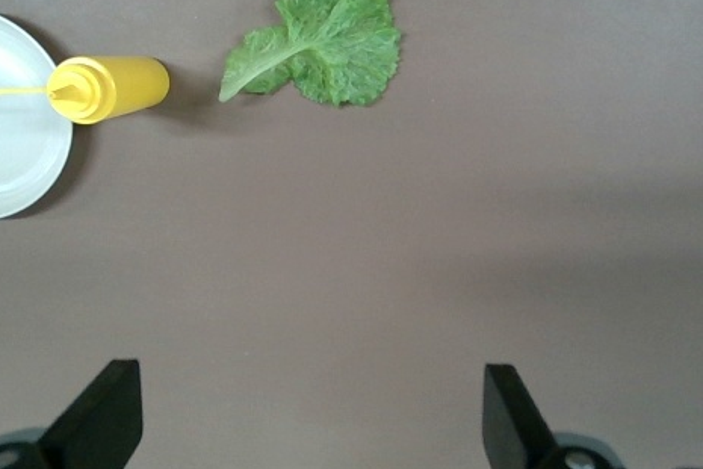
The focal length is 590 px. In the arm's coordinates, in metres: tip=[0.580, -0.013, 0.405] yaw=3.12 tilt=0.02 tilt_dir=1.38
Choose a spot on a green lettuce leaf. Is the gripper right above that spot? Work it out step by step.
Green lettuce leaf: at (337, 41)
Going straight down, the gripper lands at: (342, 167)
Offset right in the image ≈ -0.002 m
Offset up in the image ≈ 0.117 m
Image right, in the arm's axes = (cos(yaw), sin(yaw)) = (cos(3.12), sin(3.12)) = (-1.000, 0.022)
Image up, in the arm's axes = (-sin(yaw), cos(yaw)) = (-0.022, -1.000)
Move = offset right × image right + offset up × image up = -0.002 × (-1.000, 0.022) + 0.117 × (-0.022, -1.000) = (-0.001, -0.117) m
Target = tip + move = (0.580, -0.013) + (-0.001, -0.117) = (0.579, -0.130) m
Distance to move = √((-0.001)² + (-0.117)²) = 0.117 m
Lined up (within 0.02 m)? 0.117 ≥ 0.02, so no
